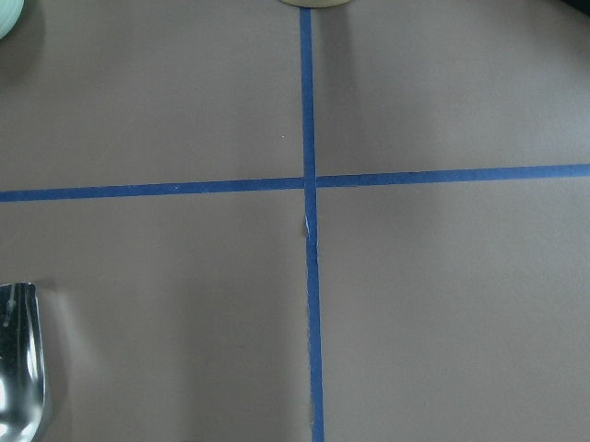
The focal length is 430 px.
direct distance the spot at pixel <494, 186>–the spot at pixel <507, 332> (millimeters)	121
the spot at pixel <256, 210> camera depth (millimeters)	370
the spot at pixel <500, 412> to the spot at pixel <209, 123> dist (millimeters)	344
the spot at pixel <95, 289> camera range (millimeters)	377
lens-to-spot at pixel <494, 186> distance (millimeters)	356
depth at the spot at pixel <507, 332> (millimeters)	347
